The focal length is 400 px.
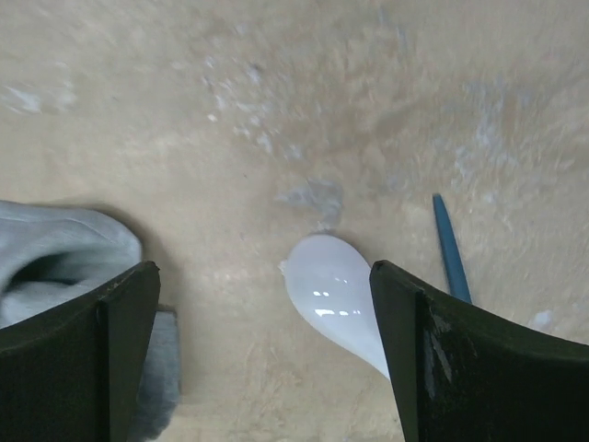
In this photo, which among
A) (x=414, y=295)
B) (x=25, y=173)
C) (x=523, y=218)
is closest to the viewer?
(x=414, y=295)

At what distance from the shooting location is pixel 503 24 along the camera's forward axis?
0.536 ft

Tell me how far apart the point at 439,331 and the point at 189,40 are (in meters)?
0.159

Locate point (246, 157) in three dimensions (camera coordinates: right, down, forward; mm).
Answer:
(-24, -30, 192)

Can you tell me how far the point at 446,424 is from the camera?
0.090 metres

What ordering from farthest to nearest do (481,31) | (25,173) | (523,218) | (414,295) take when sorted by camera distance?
(25,173) > (523,218) > (481,31) > (414,295)

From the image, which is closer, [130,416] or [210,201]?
[130,416]

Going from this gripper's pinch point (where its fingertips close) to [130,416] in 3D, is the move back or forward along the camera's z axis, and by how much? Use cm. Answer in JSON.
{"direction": "back", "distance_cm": 3.5}

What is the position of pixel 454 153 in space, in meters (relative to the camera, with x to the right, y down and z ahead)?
(0.070, -0.030, 0.180)

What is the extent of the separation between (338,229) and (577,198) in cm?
10.4

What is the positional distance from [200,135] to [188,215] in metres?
0.042

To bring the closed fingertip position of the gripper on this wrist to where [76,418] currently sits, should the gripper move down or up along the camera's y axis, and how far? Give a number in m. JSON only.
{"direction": "down", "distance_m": 0.025}

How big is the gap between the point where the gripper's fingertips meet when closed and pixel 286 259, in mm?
58

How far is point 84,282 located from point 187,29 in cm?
13.2

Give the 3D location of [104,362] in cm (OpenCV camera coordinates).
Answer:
(-4.8, 3.5, 9.6)

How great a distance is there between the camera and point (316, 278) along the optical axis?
0.204 m

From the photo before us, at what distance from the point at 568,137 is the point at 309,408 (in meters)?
0.189

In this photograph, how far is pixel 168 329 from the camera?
22.5 cm

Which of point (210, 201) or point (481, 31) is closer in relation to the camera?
point (481, 31)

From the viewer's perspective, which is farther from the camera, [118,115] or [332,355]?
[332,355]

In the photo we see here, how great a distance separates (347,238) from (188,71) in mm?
110

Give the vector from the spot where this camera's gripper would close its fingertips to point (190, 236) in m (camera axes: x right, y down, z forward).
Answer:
(-0.044, -0.010, 0.060)

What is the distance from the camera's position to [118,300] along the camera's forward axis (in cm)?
10.5

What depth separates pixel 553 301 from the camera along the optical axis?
19.6 cm

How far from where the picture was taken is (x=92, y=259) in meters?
0.199

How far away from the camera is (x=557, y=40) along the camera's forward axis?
16.3 centimetres

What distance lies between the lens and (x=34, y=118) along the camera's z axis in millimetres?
199
